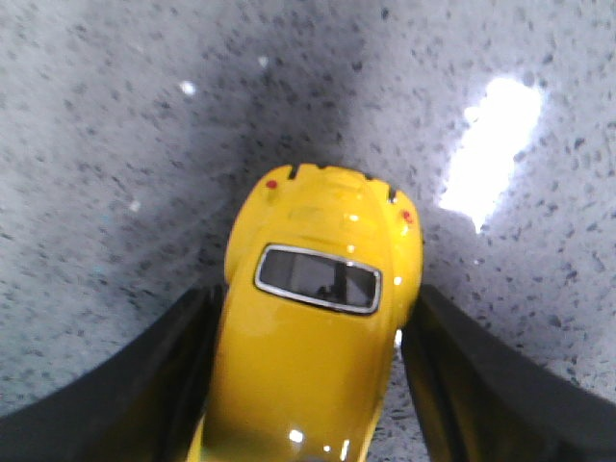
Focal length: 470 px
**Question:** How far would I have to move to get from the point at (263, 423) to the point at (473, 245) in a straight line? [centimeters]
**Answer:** approximately 7.0 cm

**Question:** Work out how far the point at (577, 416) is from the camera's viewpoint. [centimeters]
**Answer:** approximately 6.5 cm

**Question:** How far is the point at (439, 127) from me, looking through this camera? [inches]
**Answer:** approximately 4.8 in

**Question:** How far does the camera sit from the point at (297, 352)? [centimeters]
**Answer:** approximately 9.6 cm

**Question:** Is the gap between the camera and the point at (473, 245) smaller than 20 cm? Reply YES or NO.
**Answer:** YES

